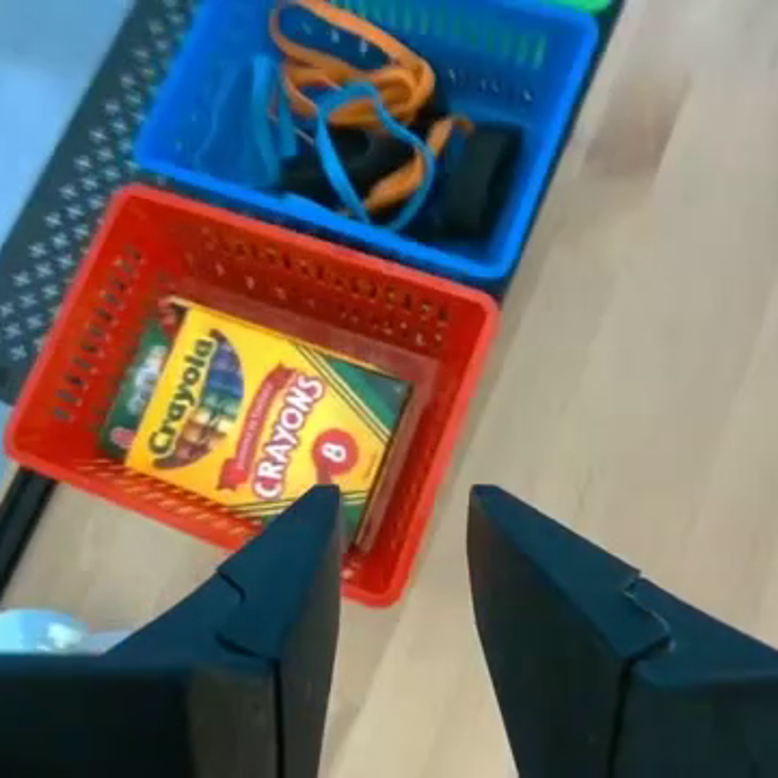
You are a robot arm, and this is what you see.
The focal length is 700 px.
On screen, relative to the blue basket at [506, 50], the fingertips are lower.
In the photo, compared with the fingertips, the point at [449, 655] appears lower.
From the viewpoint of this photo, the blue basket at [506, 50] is 28.5 cm away.
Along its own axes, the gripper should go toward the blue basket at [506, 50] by 5.9 cm right and 9.1 cm up.
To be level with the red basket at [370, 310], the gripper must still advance 17.8 cm.
